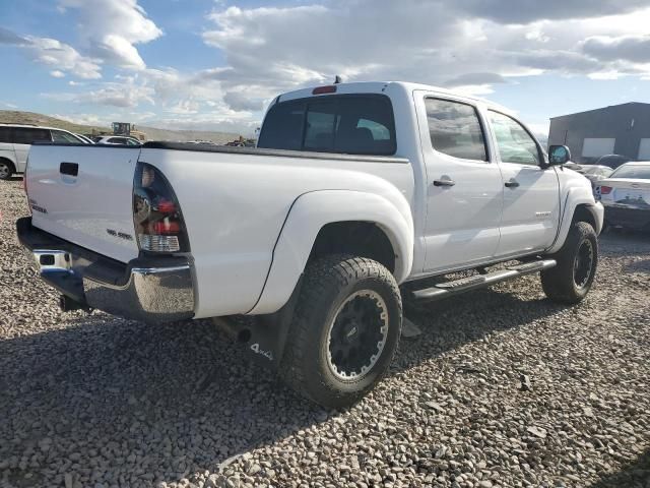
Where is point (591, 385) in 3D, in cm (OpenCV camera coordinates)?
(189, 101, 362)

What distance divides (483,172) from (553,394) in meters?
1.71

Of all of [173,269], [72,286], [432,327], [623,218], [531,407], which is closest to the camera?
[173,269]

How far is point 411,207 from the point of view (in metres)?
3.38

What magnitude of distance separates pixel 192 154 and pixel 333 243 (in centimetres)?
128

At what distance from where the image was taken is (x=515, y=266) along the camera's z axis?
4.73 m

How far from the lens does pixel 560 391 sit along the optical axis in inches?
137

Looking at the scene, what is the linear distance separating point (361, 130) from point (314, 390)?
1.93 m

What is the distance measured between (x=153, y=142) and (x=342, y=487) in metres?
1.83

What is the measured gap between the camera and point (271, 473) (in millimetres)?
2484

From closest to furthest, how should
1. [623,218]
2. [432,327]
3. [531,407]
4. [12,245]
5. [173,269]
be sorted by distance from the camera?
[173,269] → [531,407] → [432,327] → [12,245] → [623,218]

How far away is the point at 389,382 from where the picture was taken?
3.50 meters

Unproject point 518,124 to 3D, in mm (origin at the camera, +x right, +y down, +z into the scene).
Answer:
(1833, -1131, 4824)

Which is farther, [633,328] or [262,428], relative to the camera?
[633,328]

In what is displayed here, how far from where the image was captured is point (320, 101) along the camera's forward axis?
13.3ft

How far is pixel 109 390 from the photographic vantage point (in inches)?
125

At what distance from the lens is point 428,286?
3.91 metres

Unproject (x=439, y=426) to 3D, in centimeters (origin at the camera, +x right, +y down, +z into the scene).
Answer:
(67, 107, 298)

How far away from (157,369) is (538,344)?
3100 millimetres

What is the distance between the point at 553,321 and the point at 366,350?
2.67 meters

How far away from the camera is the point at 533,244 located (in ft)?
15.9

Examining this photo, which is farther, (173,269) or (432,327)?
(432,327)

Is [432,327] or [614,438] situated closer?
[614,438]
